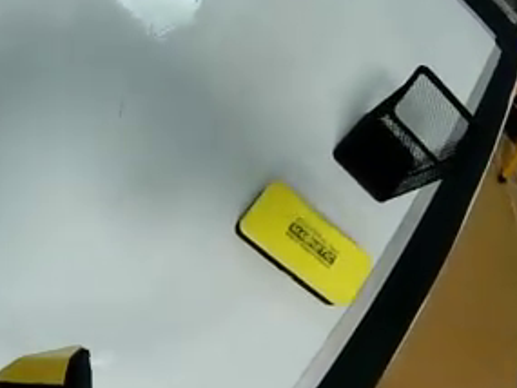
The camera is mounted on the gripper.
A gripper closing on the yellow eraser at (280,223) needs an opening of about 52 mm.
